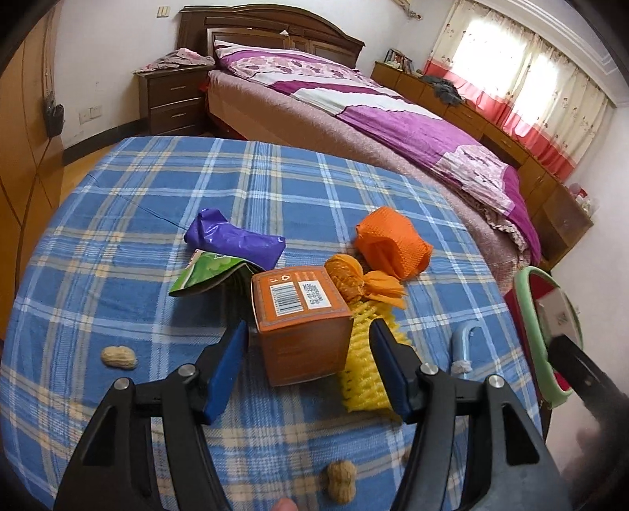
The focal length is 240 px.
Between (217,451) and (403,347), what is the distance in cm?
12.0

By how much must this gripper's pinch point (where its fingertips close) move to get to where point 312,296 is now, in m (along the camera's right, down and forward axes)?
(0.001, -0.017, -0.014)

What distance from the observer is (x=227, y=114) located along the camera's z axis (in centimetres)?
113.5

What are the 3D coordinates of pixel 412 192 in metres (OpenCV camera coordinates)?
(0.164, -0.109, 0.357)

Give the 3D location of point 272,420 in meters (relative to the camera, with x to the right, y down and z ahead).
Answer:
(-0.024, 0.097, 0.122)

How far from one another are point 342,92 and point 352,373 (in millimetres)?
1413

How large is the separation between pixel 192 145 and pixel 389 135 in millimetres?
709

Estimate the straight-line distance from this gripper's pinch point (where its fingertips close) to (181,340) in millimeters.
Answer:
88

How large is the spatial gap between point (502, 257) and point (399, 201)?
521 mm

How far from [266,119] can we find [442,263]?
1.025 metres

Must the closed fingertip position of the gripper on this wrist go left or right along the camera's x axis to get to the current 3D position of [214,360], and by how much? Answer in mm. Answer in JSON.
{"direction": "left", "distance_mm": 36}

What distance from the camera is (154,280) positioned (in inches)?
6.13

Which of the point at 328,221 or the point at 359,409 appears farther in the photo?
the point at 328,221

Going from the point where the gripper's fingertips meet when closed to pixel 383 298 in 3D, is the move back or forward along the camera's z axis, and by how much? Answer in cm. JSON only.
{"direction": "forward", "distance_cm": 4.4}

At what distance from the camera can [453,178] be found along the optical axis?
652mm

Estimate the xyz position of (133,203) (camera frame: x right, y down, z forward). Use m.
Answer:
(-0.182, -0.058, 0.193)

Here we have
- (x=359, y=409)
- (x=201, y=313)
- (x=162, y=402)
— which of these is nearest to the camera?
(x=162, y=402)

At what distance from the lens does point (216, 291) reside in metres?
0.166

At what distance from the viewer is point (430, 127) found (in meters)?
1.113

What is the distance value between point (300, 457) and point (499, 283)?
760 mm

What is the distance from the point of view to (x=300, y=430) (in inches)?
4.77

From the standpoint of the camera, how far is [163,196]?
21.0 centimetres

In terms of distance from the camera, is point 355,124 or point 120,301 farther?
point 355,124

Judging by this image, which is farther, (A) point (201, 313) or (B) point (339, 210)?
(B) point (339, 210)

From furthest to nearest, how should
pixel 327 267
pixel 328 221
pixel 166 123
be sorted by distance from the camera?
pixel 166 123, pixel 328 221, pixel 327 267

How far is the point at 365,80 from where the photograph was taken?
1.833 meters

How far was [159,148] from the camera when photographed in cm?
26.2
